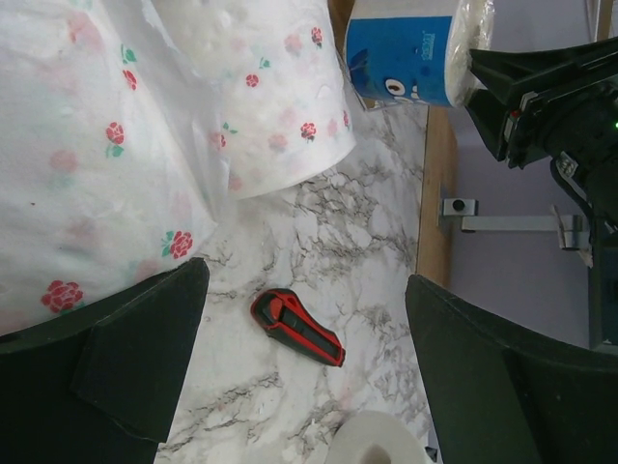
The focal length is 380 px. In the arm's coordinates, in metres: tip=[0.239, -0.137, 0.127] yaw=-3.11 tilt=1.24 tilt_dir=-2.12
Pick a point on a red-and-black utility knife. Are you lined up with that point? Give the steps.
Red-and-black utility knife: at (277, 309)
Where the gripper would land, going straight down: (120, 275)
Gap right in the image: about 0.124 m
Gap up in the image: about -0.034 m
Image right, in the arm's axes = (cos(yaw), sin(yaw)) = (cos(-3.11), sin(-3.11)) = (-1.000, -0.032)
Image up, in the arm's axes = (-sin(yaw), cos(yaw)) = (0.032, -1.000)
Move = gap right * image right + gap up * image up = 0.124 * (-1.000, -0.032) + (-0.034) * (0.032, -1.000) = (-0.125, 0.030) m
Goal = tip + move = (0.239, -0.137) + (-0.125, 0.030) = (0.114, -0.107) m
Length of the move = sqrt((-0.125)^2 + 0.030^2) = 0.129 m
Lined up (within 0.02 m)? 0.129 >= 0.02, so no
